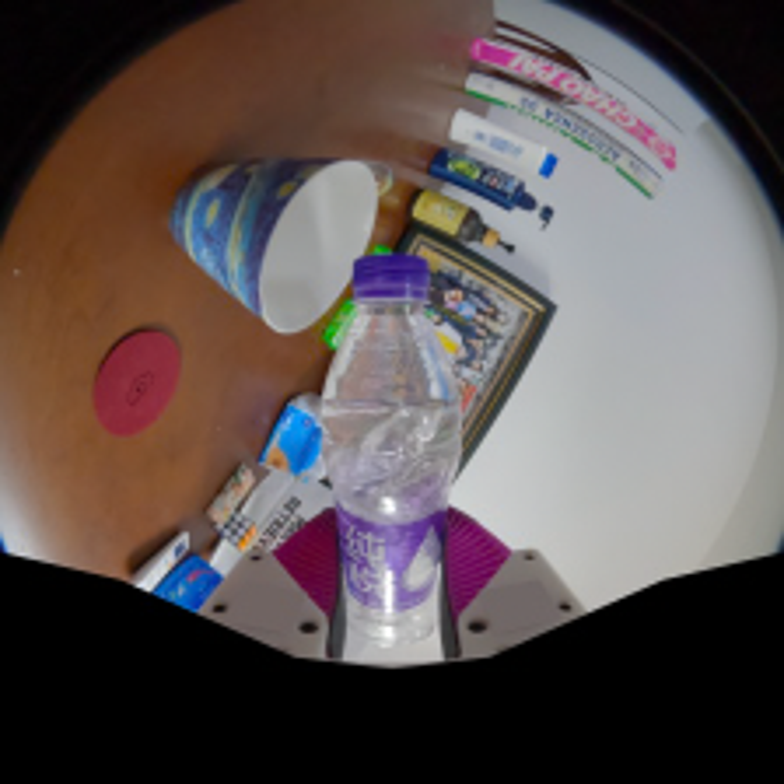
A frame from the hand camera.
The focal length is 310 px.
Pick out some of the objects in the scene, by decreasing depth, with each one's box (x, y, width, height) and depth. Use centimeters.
- framed group photo: [396, 220, 160, 249], 58.8 cm
- blue and white packet: [259, 392, 67, 91], 49.6 cm
- bright green object: [322, 301, 35, 49], 47.6 cm
- dark blue pump bottle: [427, 147, 109, 63], 42.1 cm
- blue and white packet: [154, 553, 70, 59], 31.7 cm

